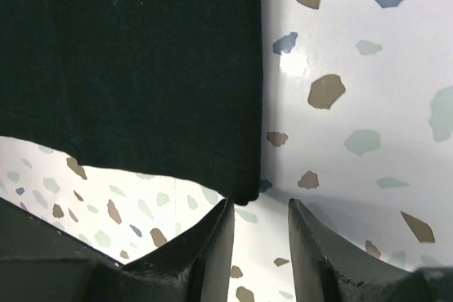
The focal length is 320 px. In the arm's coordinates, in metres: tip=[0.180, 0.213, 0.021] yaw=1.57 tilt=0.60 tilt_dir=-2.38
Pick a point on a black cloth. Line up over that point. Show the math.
Black cloth: at (130, 65)
Spot straight below the gripper: (271, 192)
Error right in the picture ≈ -0.073 m
Error up in the picture ≈ 0.058 m
Picture right, in the arm's axes = (cos(yaw), sin(yaw)) = (cos(1.57), sin(1.57)) = (0.001, 1.000)
Picture up, in the arm's axes = (-sin(yaw), cos(yaw)) = (-1.000, 0.001)
Move = error right × picture right + error up × picture up = -0.073 × (0.001, 1.000) + 0.058 × (-1.000, 0.001) = (-0.058, -0.073) m
New position = tip + move = (0.180, 0.213) + (-0.058, -0.073) = (0.122, 0.140) m
Distance to move = √((-0.058)² + (-0.073)²) = 0.093 m
Lined up to begin with (within 0.02 m)? 0.093 ≥ 0.02, so no
